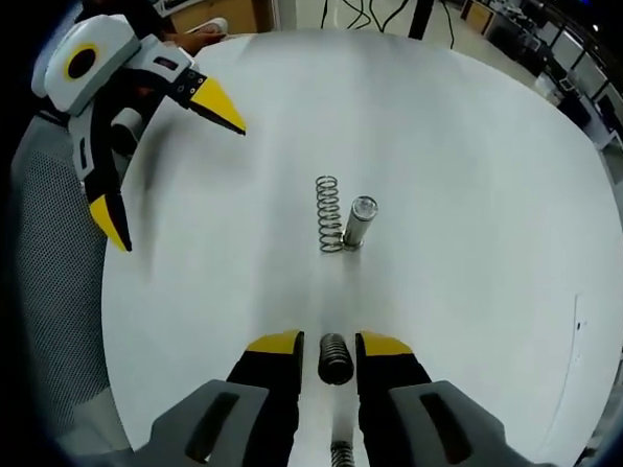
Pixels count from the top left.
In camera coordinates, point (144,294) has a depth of 0.146 meters.
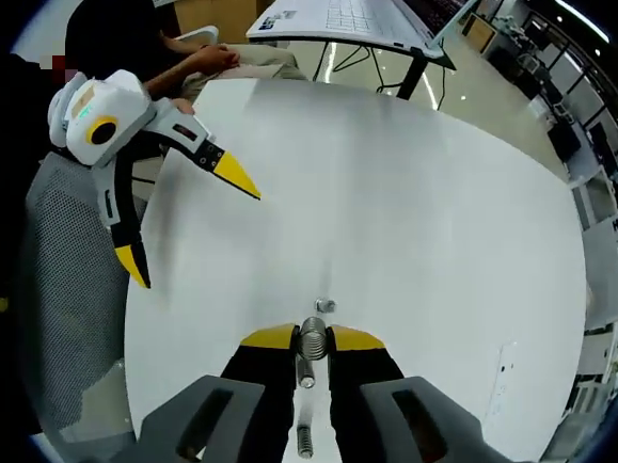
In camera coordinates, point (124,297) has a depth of 0.231 meters.
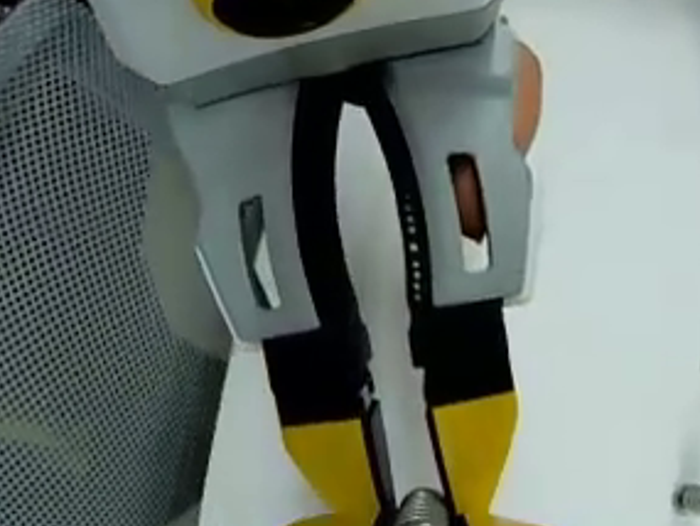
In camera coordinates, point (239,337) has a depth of 0.123 meters.
